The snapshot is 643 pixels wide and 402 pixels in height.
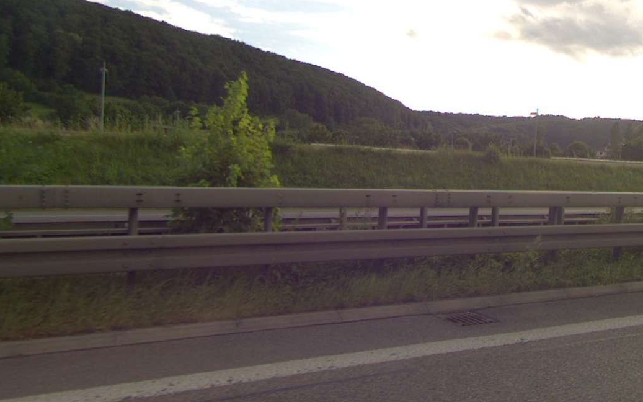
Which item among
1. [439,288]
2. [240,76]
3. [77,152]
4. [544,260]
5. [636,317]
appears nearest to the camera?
[636,317]

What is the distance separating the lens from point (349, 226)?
24.4 ft

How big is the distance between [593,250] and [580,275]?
0.99 metres

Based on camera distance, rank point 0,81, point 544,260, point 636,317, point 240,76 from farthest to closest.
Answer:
point 0,81 > point 544,260 > point 240,76 > point 636,317

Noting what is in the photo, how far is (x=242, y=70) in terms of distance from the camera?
296 inches

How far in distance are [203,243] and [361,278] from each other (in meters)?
1.78

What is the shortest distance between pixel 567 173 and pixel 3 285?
34588 millimetres

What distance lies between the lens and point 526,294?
7027 mm

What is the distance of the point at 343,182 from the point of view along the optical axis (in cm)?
786

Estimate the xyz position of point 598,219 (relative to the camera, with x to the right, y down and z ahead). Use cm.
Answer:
(455, 30, 950)

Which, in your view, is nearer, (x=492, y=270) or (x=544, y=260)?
(x=492, y=270)

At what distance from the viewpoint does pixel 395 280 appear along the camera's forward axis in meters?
6.82

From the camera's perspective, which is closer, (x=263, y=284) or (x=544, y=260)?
(x=263, y=284)

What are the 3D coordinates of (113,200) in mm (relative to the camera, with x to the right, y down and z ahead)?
(-1851, -8, 5939)

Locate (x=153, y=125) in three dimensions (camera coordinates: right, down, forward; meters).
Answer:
(-7.15, -3.21, 28.09)

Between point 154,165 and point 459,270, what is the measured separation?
21.3 metres

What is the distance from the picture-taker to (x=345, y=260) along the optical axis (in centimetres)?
726

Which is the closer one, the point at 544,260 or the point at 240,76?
the point at 240,76

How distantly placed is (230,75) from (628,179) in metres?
36.2

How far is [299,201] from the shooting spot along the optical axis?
6569mm

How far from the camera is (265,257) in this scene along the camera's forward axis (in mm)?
6275

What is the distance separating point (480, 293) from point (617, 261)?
2.63 metres

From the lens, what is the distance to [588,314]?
6209mm
